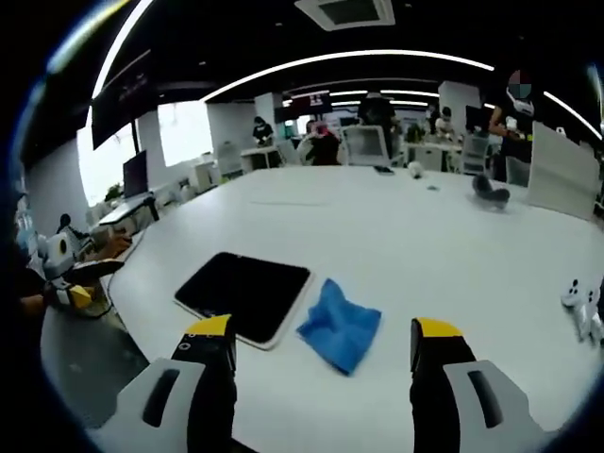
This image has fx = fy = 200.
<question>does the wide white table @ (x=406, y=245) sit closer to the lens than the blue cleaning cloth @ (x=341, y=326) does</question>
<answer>nope</answer>
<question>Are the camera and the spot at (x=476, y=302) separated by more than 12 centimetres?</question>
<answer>yep</answer>
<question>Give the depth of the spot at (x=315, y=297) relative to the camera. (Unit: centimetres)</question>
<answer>About 28.8 centimetres.</answer>
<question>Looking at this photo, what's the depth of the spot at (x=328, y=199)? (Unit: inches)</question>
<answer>Around 25.6 inches.</answer>
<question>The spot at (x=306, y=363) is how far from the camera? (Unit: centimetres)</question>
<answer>It's about 19.5 centimetres away.</answer>
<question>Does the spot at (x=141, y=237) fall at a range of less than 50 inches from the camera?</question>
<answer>yep</answer>
